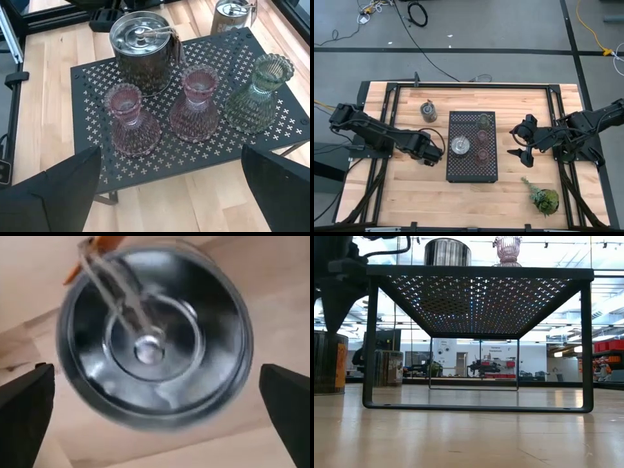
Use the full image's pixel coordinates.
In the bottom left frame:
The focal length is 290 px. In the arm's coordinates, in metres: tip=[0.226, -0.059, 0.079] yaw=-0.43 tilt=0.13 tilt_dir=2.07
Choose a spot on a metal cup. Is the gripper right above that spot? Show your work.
Metal cup: pixel (154, 347)
Going straight down, the gripper lands at: (162, 373)
Error right in the image ≈ -0.003 m
Error up in the image ≈ 0.013 m
Image right, in the arm's axes = (cos(yaw), sin(yaw)) = (cos(-0.43), sin(-0.43)) = (0.909, -0.417)
Image up, in the arm's axes = (-sin(yaw), cos(yaw)) = (0.417, 0.909)
Move = error right · image right + error up · image up = -0.003 · (0.909, -0.417) + 0.013 · (0.417, 0.909) = (0.003, 0.013) m
New position = tip + move = (0.226, -0.059) + (0.003, 0.013) = (0.229, -0.046) m
Distance to move = √(0.003² + 0.013²) = 0.013 m
Lined up (within 0.02 m)? 0.013 < 0.02, so yes
